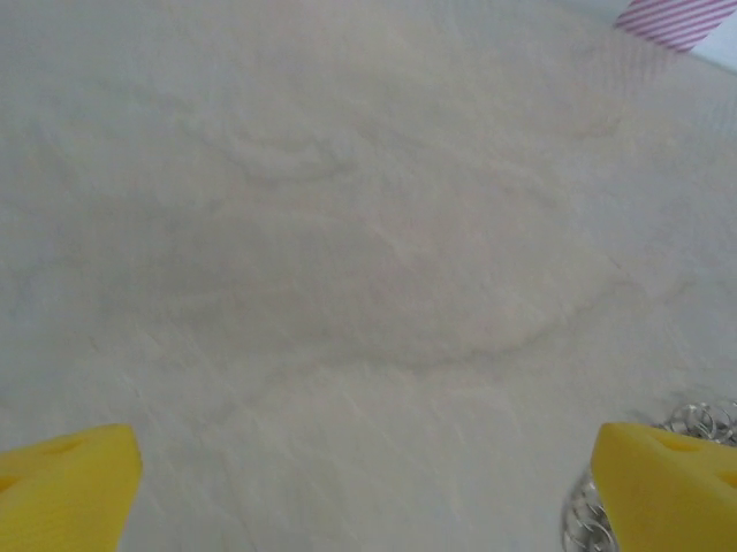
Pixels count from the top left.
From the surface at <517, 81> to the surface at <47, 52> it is 30.9 centimeters.
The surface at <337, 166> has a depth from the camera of 26.8 centimeters.
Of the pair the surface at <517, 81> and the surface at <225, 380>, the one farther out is the surface at <517, 81>.
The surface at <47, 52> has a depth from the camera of 24.1 centimeters.
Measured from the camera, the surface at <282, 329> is 22.2 centimeters away.
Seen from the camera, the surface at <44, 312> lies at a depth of 19.5 centimeters.
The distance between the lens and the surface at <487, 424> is 23.5 centimeters.
